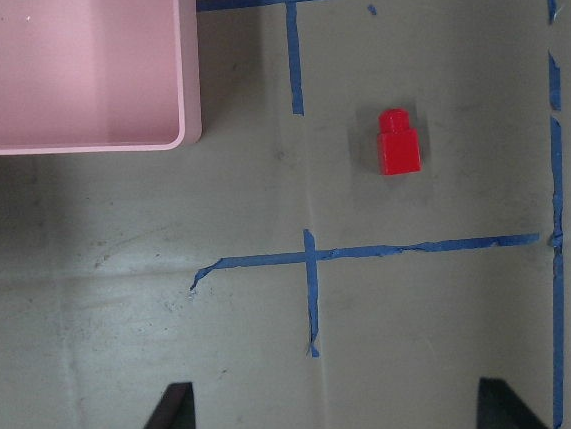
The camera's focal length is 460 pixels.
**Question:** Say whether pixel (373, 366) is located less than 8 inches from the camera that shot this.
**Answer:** no

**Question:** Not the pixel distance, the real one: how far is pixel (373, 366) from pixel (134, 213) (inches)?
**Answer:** Best guess: 10.9 inches.

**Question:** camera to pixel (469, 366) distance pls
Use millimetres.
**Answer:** The depth is 452 millimetres.

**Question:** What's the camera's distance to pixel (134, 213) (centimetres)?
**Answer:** Maybe 44.6 centimetres.

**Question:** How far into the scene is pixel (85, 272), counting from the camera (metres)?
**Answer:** It's roughly 0.454 metres from the lens.

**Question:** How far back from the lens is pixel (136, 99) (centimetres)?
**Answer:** Its depth is about 43.1 centimetres.

